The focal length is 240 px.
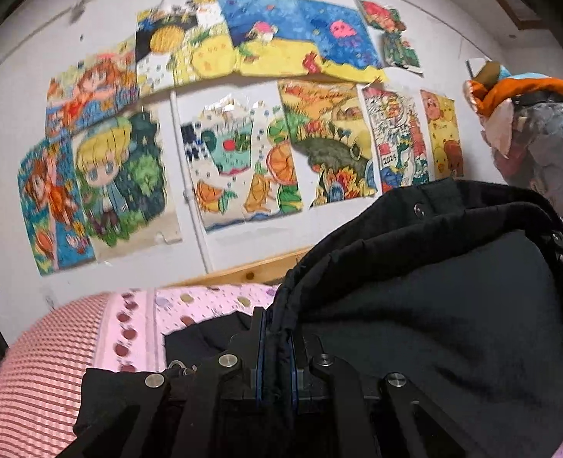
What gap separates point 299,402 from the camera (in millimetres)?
58

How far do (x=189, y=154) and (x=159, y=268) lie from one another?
0.291 meters

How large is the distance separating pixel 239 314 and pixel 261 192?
0.377 meters

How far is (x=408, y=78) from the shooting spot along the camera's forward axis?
66.9 cm

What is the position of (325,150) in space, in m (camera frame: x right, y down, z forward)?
(0.119, -0.215, 0.618)

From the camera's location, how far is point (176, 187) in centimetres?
52.1

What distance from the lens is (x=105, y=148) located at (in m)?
0.445

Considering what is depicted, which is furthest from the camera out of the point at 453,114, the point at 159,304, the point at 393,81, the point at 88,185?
the point at 453,114

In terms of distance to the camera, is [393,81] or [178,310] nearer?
[178,310]

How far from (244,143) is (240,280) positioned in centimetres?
33.1

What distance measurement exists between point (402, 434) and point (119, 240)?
629 mm

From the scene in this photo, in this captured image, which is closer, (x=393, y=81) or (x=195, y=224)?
(x=195, y=224)

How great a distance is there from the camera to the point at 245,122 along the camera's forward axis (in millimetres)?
545

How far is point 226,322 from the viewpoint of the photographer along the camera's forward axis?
249 mm

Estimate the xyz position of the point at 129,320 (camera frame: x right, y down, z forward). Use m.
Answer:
(-0.186, 0.107, 0.232)

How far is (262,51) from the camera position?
513 millimetres

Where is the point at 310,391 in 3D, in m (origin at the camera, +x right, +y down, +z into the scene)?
(0.009, 0.051, 0.062)

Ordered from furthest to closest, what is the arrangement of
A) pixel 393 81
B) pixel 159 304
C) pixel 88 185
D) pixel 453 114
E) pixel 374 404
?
pixel 453 114, pixel 393 81, pixel 88 185, pixel 159 304, pixel 374 404

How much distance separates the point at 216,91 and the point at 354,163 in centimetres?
42.2

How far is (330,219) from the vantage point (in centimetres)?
65.7

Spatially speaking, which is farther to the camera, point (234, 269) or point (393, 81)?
point (393, 81)

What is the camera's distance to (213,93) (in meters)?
0.508

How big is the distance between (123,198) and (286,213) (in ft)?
1.364
